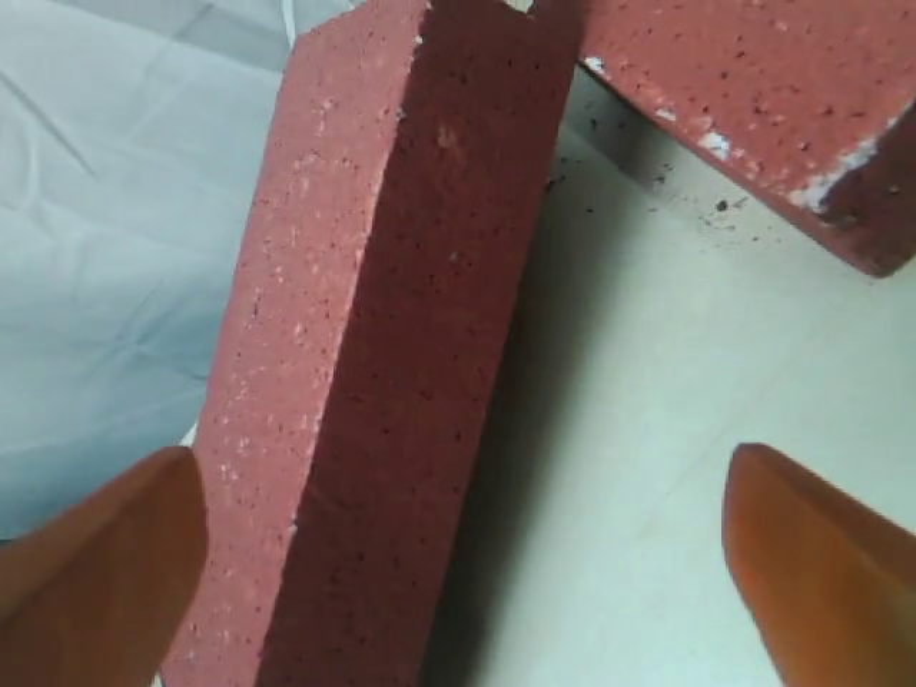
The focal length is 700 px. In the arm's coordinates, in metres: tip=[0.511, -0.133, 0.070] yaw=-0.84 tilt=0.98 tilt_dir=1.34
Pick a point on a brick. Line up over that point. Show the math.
Brick: at (411, 139)
Where the gripper would land: (697, 538)
Offset right in the image: about -0.025 m
Offset up in the image: about 0.091 m
Image right, in the arm's axes = (cos(yaw), sin(yaw)) = (cos(-0.84), sin(-0.84)) = (0.667, -0.745)
Image up, in the arm's axes = (-sin(yaw), cos(yaw)) = (0.745, 0.667)
Move = offset right * image right + offset up * image up = -0.025 * (0.667, -0.745) + 0.091 * (0.745, 0.667) = (0.051, 0.079) m
Target = tip + move = (0.511, -0.133) + (0.051, 0.079) = (0.562, -0.054) m
Distance to move = sqrt(0.051^2 + 0.079^2) = 0.094 m
Lined up before moving (within 0.02 m)? 0.094 >= 0.02, so no
